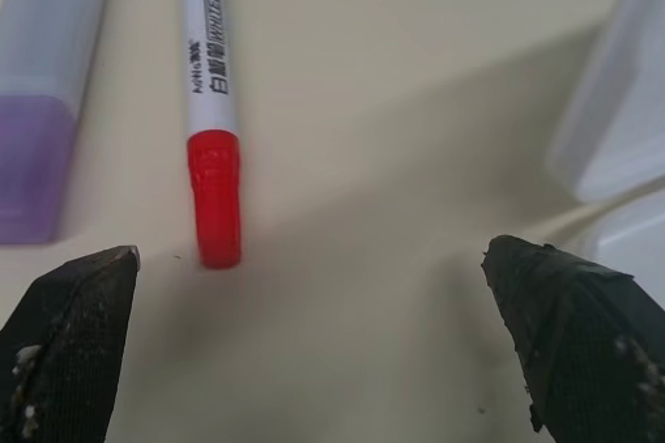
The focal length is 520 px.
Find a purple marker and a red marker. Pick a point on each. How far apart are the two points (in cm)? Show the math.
Purple marker: at (0, 190), depth ≈ 10.8 cm
Red marker: at (212, 120), depth ≈ 12.2 cm
Difference in the image plane ≈ 4.7 cm
Depth difference = 12.2 − 10.8 = 1.4 cm
Straight-line distance = √(difference in the image plane² + depth difference²) = √(4.7² + 1.4²) = 4.9 cm
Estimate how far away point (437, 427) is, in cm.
9.4
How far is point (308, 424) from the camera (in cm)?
9.6
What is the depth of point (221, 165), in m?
0.117
